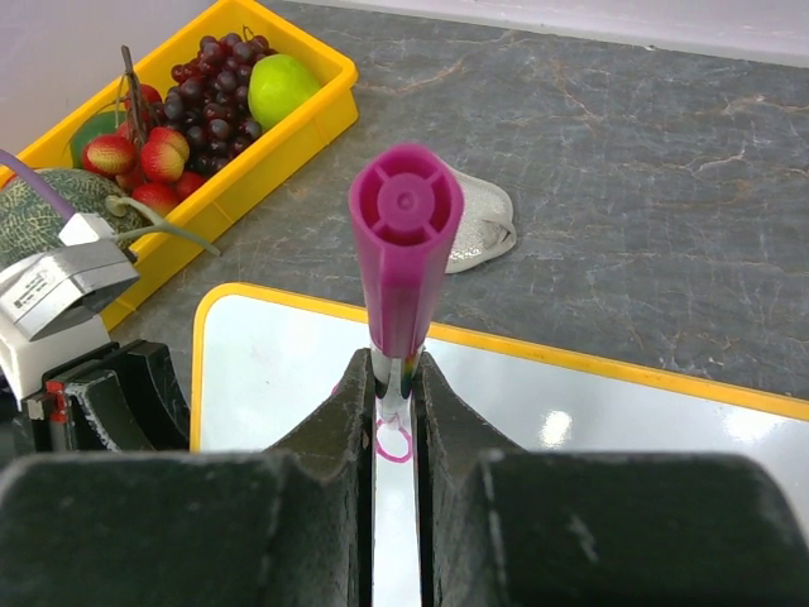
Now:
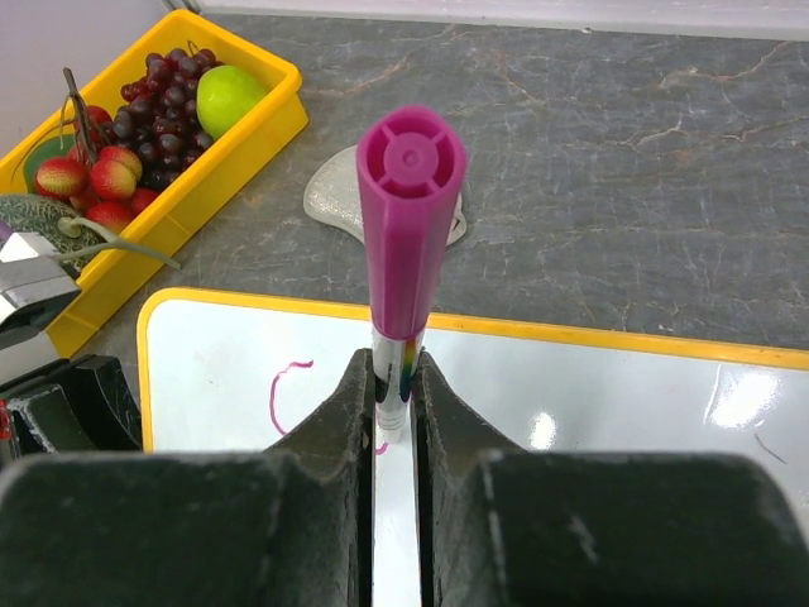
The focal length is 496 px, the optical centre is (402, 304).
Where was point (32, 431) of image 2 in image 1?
[87, 417]
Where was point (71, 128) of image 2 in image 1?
[122, 106]
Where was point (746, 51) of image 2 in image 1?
out of view
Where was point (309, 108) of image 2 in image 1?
[359, 103]
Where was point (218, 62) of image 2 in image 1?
[271, 50]
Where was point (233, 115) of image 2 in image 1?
[284, 106]
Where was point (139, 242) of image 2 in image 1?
[183, 226]
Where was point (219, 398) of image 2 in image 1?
[277, 401]
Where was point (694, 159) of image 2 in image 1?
[756, 191]
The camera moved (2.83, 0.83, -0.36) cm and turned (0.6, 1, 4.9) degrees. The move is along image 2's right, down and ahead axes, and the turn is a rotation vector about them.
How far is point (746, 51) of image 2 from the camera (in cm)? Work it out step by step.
Match in image 1: out of view, so can't triangulate
Depth by eye: about 42.2 cm
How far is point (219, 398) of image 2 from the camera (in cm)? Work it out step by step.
Match in image 1: (277, 401)
Lens distortion: small
Without the rotation = (277, 401) rotated by (-0.6, -1, -4.9) degrees = (277, 418)
Disparity in x = 277 - 219 = 58 px
Pixels from centre = 277 - 402 = -125 px
Depth = (focal length * move right - pixels from centre * move ahead) / disparity = (496 * 2.83 - (-125) * (-0.36)) / 58 = (1403.68 - 45) / 58 = 1358.68 / 58 = 23.4 cm
